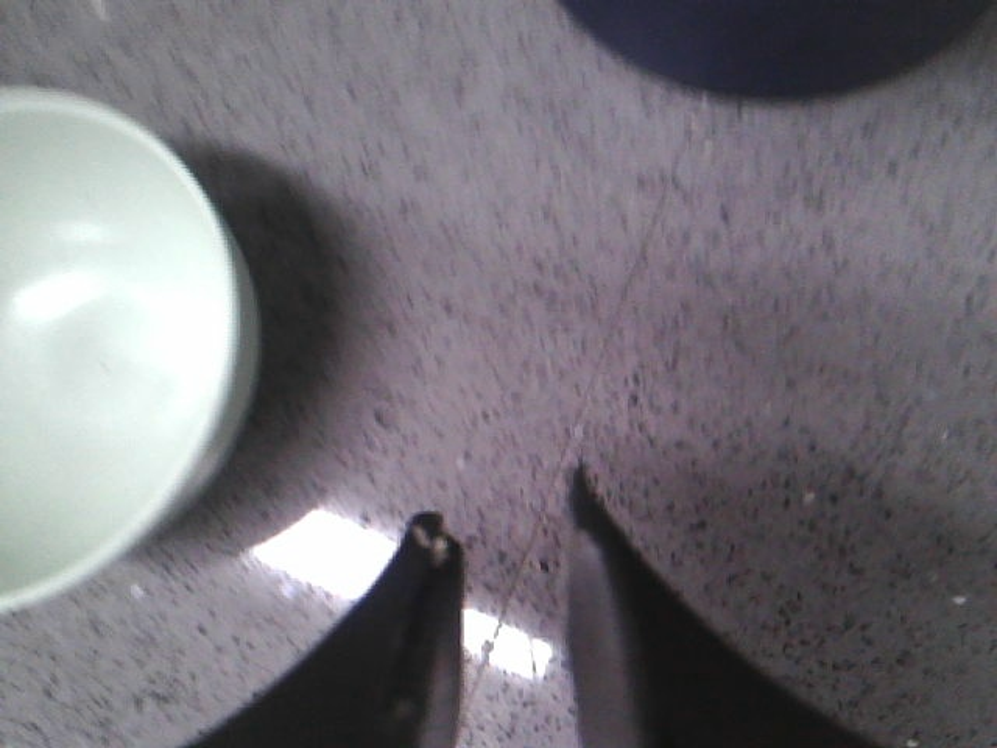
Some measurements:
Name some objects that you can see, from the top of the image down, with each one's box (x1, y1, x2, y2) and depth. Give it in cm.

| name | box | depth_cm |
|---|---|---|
| dark blue bowl | [562, 0, 989, 97] | 21.1 |
| white bowl | [0, 89, 259, 611] | 23.5 |

